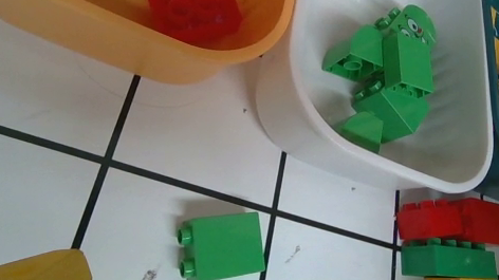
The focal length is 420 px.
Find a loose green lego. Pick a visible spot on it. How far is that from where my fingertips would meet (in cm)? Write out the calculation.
Where the fingertips would meet: at (295, 272), depth ≈ 9.4 cm
Loose green lego: at (221, 245), depth ≈ 21.4 cm
Ahead = object depth - fingertip depth = 21.4 - 9.4 = 12.0 cm
Right of the fingertips ≈ -3.6 cm
Down from the fingertips ≈ 3.0 cm
Distance = √(ahead² + right² + down²) = √(12.0² + (-3.6)² + 3.0²) = 12.9 cm
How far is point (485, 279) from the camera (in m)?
0.289
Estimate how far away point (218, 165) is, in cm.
24.3
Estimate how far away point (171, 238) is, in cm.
21.7
